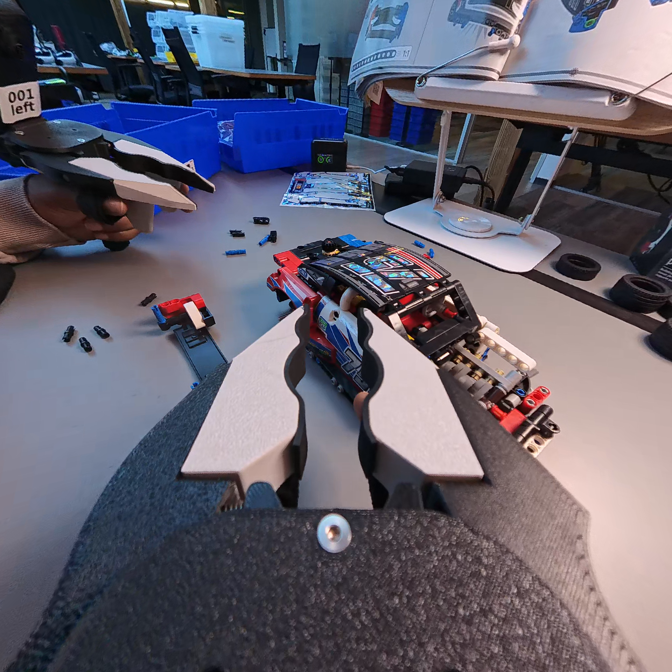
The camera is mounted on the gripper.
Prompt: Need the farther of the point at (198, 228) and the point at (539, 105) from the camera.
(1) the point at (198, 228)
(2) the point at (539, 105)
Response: 1

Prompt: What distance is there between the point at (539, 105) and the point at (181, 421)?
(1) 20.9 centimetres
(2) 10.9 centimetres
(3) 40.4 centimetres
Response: 3

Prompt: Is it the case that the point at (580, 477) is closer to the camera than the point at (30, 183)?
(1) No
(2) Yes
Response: 2

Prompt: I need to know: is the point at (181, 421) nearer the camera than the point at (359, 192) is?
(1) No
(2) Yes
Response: 2

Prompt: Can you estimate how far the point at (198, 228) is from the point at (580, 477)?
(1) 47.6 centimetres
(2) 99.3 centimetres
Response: 1

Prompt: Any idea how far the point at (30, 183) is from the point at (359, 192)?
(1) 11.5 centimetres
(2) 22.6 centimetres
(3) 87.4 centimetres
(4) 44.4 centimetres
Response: 4

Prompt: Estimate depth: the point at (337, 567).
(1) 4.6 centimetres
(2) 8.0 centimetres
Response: 1

